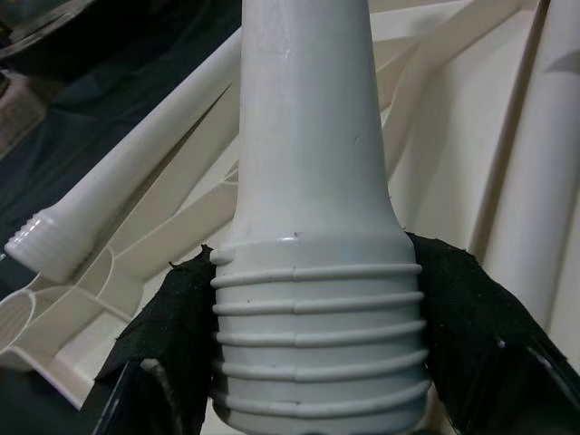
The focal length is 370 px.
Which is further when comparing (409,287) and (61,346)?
(61,346)

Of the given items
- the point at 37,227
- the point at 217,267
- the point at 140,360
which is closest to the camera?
the point at 140,360

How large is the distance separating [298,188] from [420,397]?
0.048 metres

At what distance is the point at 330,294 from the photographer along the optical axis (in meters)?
0.068

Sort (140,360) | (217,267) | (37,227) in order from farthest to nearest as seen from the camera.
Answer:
(37,227) → (217,267) → (140,360)

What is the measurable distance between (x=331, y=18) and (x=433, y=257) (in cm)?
6.1

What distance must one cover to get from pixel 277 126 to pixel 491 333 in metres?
0.058

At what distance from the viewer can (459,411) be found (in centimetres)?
6.6

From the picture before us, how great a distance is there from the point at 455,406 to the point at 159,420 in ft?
0.175

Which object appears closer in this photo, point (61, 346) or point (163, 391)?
point (163, 391)

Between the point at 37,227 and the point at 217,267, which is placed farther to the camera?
the point at 37,227

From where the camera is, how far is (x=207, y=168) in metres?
0.313

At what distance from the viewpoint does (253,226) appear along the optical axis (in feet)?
0.260

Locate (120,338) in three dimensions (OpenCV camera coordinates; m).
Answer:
(-0.031, 0.022, 0.067)

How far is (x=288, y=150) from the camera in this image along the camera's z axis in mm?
81

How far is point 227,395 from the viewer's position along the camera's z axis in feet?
0.241

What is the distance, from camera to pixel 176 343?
0.217ft

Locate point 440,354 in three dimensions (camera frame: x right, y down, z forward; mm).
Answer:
(29, 27, 72)

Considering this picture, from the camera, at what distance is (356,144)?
0.083 m

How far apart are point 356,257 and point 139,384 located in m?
0.044

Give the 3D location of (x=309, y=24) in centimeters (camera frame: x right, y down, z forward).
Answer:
(0.4, -4.6, 8.7)

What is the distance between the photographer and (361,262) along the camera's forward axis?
2.81 inches
